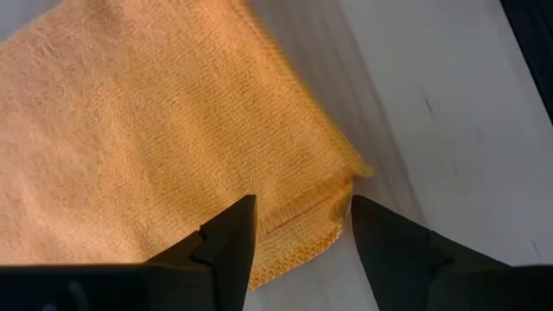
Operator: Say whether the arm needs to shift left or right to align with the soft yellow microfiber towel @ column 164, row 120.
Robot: Left
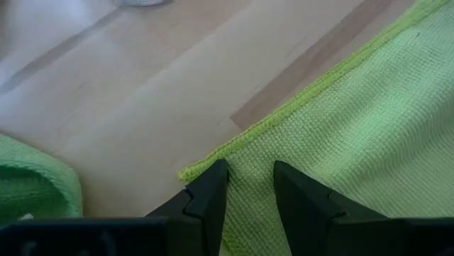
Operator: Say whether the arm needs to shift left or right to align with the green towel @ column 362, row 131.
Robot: Right
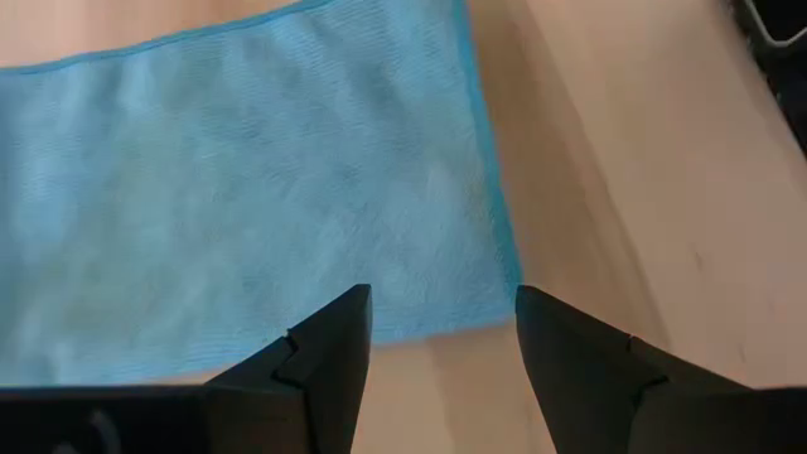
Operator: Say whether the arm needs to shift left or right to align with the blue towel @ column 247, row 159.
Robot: Left
